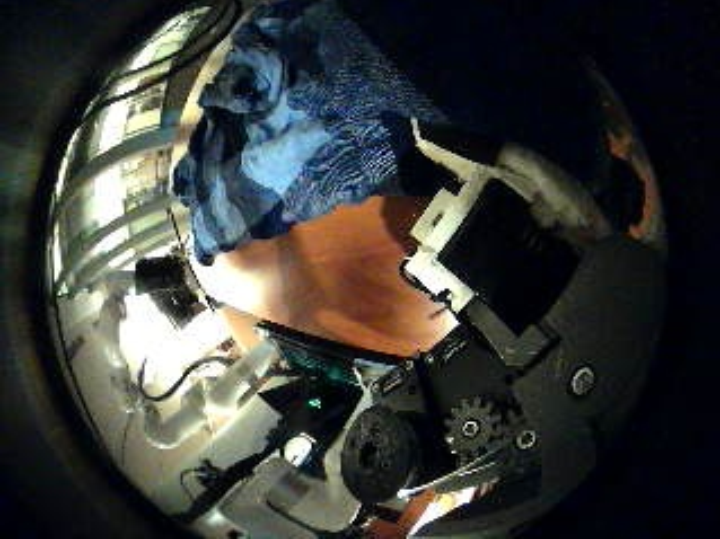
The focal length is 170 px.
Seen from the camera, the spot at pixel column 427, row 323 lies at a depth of 142 mm.
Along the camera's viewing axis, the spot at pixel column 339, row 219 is 137 mm out.
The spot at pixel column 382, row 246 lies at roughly 131 mm from the camera.
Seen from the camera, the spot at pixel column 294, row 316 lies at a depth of 253 mm.
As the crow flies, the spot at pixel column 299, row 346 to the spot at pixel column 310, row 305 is 299 mm.
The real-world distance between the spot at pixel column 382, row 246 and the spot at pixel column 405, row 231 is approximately 22 mm.
